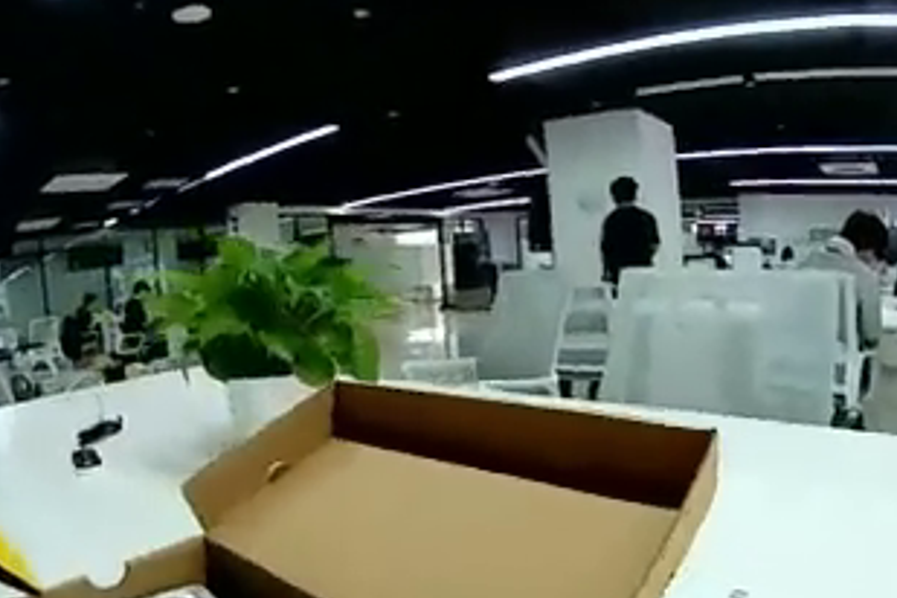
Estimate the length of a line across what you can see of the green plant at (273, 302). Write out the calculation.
Actual span ≈ 17.1 cm
Edge pixels: (269, 376), (277, 254)
Apparent span = √((277 - 269)² + (376 - 254)²) = 122 px
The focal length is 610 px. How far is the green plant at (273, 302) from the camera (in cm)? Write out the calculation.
Distance = focal length · actual span / apparent span = 610 · 17.1 / 122 = 85.5 cm
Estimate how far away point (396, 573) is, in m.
0.320
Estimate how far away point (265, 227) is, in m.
5.512
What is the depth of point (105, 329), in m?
5.533
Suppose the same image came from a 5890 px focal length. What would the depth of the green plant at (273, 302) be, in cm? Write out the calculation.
Distance = focal length · actual span / apparent span = 5890 · 17.1 / 122 = 825.6 cm
